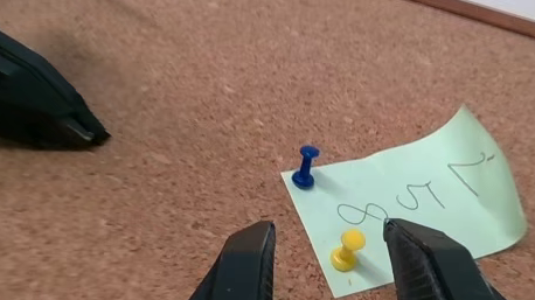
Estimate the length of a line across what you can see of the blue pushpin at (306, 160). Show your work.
True size ≈ 1.5 cm
Edges: (301, 188), (309, 145)
Size in the image = √((309 − 301)² + (188 − 145)²) = 44 px
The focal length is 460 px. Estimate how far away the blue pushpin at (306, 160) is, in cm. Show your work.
Depth = focal length × true size ÷ size in the image = 460 × 1.5 ÷ 44 = 15.7 cm
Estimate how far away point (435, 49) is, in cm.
22.8
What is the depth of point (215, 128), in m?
0.175
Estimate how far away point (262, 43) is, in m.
0.223
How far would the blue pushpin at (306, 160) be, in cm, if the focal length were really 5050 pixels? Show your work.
Depth = focal length × true size ÷ size in the image = 5050 × 1.5 ÷ 44 = 172.2 cm
